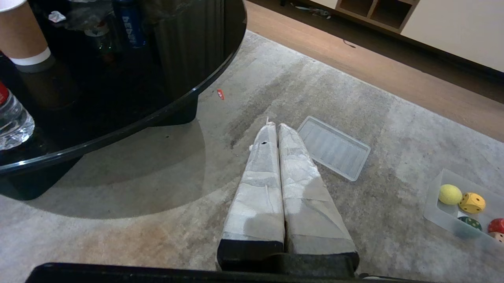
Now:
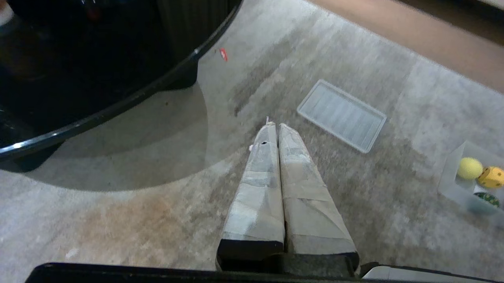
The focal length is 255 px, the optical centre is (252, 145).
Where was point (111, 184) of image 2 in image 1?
[110, 211]
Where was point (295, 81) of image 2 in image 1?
[285, 117]
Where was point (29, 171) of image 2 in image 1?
[31, 200]
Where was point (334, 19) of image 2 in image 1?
[319, 65]
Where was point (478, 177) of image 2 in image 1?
[459, 203]
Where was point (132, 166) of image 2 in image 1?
[132, 194]
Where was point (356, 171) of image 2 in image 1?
[346, 199]
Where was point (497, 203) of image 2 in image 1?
[479, 227]
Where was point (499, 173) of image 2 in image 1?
[477, 199]
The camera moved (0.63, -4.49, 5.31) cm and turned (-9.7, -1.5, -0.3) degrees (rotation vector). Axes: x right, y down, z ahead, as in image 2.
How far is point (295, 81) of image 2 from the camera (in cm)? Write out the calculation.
Same point in image 1: (285, 117)
Lens distortion: small
Corrected for the turn = (285, 117) rotated by (9.7, 1.5, 0.3) degrees = (293, 72)
Parallax in y = 72 − 81 = -9 px, too small to triangulate
Depth by eye ≈ 92.7 cm
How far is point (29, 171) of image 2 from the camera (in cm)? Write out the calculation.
Same point in image 1: (31, 200)
Lens distortion: small
Corrected for the turn = (31, 200) rotated by (9.7, 1.5, 0.3) degrees = (47, 154)
Parallax in x = 47 − 29 = 18 px
Pixels from centre = 47 − 252 = -205 px
Depth = (focal length × move right − pixels from centre × move ahead) ÷ parallax = (255 × 0.63 − (-205) × 5.31) ÷ 18 = (160.65 − (-1088.55)) ÷ 18 = 1249.2 ÷ 18 = 69.4 cm
